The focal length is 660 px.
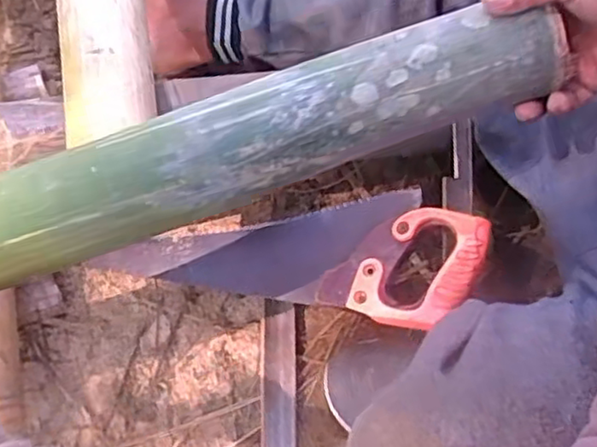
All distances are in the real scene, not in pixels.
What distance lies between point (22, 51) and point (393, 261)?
56.6 cm

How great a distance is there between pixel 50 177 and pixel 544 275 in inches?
20.96

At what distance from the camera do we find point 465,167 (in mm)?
644

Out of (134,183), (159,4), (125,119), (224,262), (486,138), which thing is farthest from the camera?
(159,4)

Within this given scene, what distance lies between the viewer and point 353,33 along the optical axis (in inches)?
26.03

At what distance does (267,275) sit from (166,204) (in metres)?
0.248

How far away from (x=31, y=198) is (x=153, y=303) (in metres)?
0.312

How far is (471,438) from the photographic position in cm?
26.8

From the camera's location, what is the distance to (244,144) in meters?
0.434

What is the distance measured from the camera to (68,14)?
56.4 centimetres

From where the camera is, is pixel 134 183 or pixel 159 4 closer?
pixel 134 183

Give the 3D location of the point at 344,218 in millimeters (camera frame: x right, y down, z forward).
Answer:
(45, -5, 648)

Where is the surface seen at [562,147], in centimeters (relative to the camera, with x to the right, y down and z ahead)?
(22.8, -6.6, 56.1)

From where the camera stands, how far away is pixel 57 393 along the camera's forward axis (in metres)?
0.708

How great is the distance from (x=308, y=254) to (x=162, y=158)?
0.845ft

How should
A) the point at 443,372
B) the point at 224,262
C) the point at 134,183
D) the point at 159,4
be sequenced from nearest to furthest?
the point at 443,372, the point at 134,183, the point at 224,262, the point at 159,4

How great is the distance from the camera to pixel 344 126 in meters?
0.438

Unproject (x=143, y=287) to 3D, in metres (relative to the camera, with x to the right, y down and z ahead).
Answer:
(-0.170, 0.070, 0.743)

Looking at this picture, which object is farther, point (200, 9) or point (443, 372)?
point (200, 9)

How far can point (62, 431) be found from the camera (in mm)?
695

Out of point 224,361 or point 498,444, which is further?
point 224,361

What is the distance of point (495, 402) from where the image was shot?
276mm

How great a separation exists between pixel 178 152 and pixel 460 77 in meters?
0.191
